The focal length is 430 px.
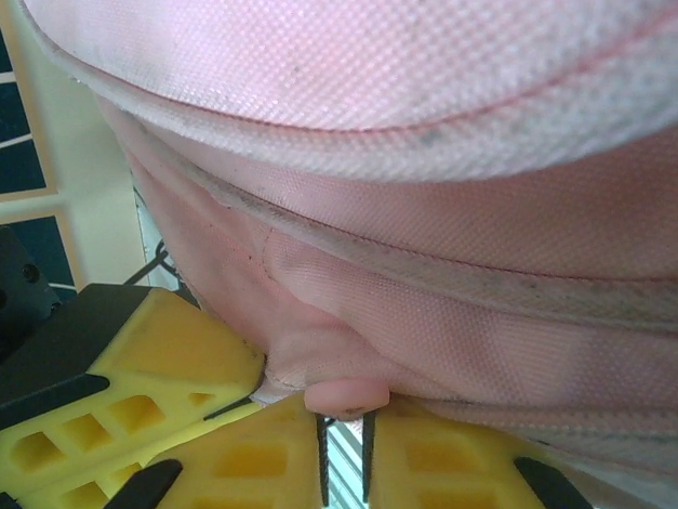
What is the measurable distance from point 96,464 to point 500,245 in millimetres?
107

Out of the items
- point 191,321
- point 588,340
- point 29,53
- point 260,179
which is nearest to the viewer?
point 588,340

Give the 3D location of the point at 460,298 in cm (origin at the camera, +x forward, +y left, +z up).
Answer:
(6.6, -1.9, -0.7)

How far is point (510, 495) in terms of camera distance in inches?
2.11

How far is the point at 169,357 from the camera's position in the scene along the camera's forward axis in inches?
4.11

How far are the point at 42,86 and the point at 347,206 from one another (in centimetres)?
59.8

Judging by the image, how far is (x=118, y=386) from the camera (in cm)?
9.7

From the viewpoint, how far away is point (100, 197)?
620 mm

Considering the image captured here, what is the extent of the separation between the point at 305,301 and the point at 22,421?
2.71 inches

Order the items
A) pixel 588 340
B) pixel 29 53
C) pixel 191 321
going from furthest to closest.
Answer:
pixel 29 53 > pixel 191 321 > pixel 588 340

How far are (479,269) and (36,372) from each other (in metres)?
0.103

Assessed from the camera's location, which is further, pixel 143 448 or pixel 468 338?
pixel 143 448

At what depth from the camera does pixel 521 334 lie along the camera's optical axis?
6.2cm

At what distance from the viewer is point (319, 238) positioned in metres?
0.082

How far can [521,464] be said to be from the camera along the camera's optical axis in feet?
0.197

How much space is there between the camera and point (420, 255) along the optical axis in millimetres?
69

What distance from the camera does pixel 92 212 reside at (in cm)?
62.6

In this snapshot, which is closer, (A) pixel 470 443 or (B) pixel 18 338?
(A) pixel 470 443

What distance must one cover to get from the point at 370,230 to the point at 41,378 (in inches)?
3.28

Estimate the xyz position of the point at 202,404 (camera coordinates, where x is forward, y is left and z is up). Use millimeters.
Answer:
(106, 34, -37)

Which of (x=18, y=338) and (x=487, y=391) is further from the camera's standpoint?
(x=18, y=338)

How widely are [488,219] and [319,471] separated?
0.141 feet

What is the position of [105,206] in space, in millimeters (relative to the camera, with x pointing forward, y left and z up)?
(632, 349, 72)
